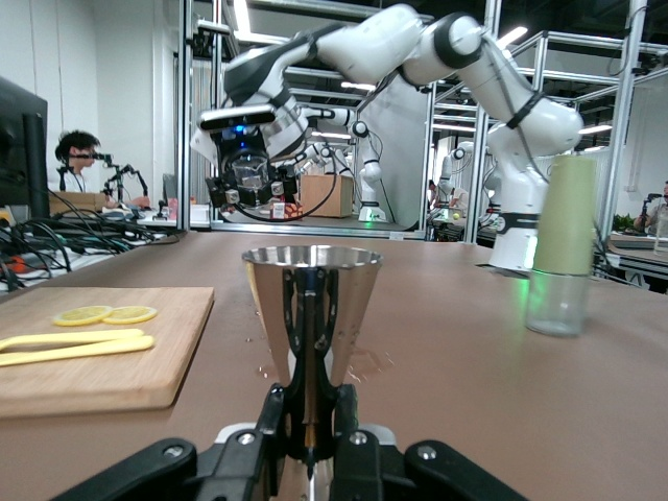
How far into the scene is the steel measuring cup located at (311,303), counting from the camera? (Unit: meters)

The depth is 0.123 m.

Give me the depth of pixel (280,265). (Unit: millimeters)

It's 122 mm away.

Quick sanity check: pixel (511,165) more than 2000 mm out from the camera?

no

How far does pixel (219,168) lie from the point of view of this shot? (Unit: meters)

Looks like 0.548 m.

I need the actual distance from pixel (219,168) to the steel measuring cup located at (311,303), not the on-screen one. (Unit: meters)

Looks like 0.470 m.

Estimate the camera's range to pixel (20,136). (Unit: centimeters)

Looks like 100.8 cm.

